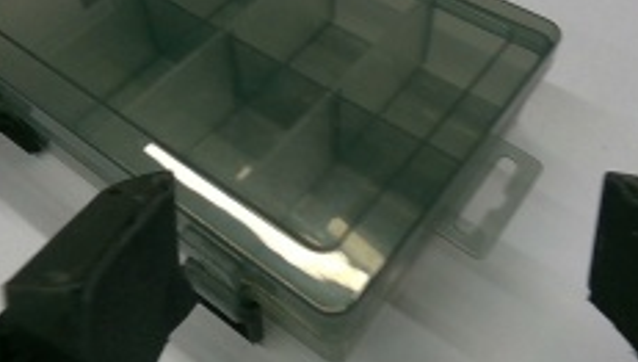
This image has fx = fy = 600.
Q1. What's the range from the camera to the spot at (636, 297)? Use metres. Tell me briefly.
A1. The z-distance from the camera to the spot at (636, 297) is 0.087 metres.

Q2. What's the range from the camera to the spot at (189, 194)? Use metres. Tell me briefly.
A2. The z-distance from the camera to the spot at (189, 194) is 0.167 metres.

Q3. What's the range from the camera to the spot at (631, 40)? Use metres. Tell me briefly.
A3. The z-distance from the camera to the spot at (631, 40) is 0.264 metres.

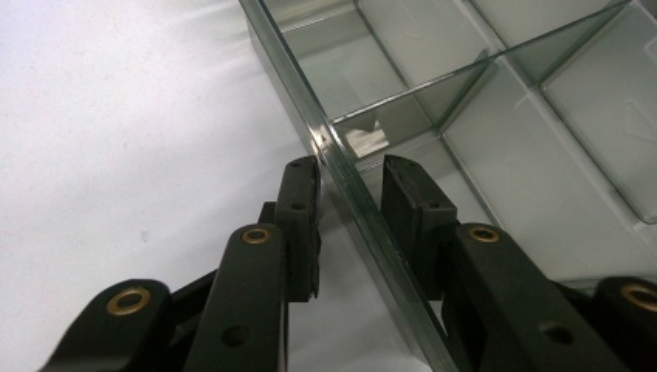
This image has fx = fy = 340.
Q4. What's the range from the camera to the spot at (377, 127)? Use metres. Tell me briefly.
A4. The z-distance from the camera to the spot at (377, 127) is 0.092 metres.

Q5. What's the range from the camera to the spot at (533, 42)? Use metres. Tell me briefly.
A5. The z-distance from the camera to the spot at (533, 42) is 0.088 metres.

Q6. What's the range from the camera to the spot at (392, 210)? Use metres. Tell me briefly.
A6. The z-distance from the camera to the spot at (392, 210) is 0.088 metres.

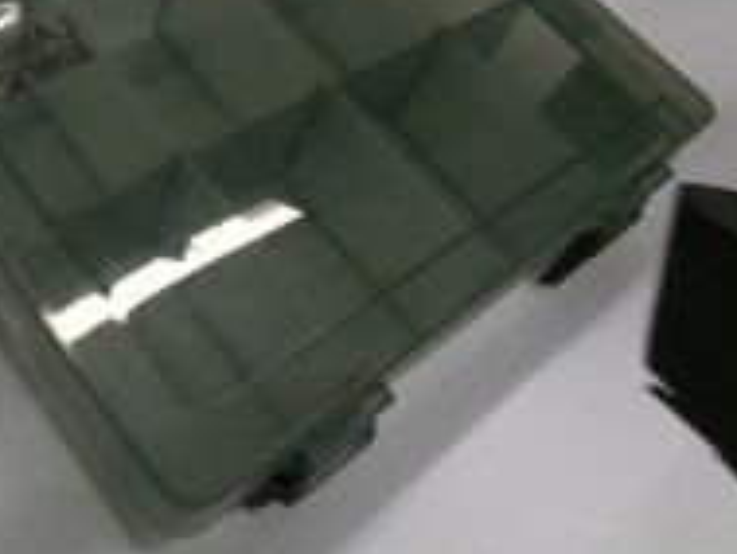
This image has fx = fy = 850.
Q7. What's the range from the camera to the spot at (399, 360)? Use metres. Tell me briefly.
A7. The z-distance from the camera to the spot at (399, 360) is 0.175 metres.

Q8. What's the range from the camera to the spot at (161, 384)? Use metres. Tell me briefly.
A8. The z-distance from the camera to the spot at (161, 384) is 0.152 metres.

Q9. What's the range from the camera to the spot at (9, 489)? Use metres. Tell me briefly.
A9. The z-distance from the camera to the spot at (9, 489) is 0.178 metres.

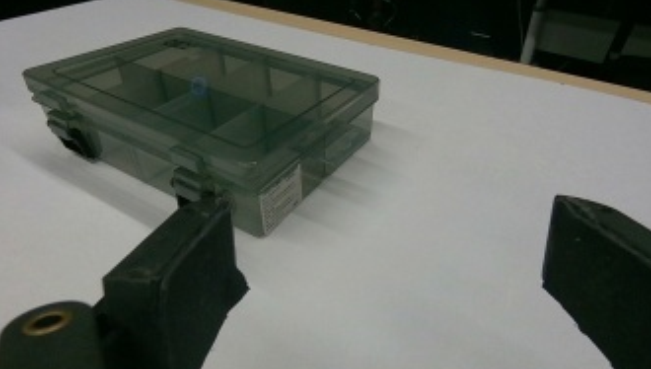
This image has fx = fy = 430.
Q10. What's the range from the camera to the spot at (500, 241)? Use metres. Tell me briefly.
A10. The z-distance from the camera to the spot at (500, 241) is 0.230 metres.

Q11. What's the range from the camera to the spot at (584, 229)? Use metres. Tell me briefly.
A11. The z-distance from the camera to the spot at (584, 229) is 0.079 metres.

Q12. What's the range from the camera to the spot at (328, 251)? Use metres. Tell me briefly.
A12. The z-distance from the camera to the spot at (328, 251) is 0.228 metres.

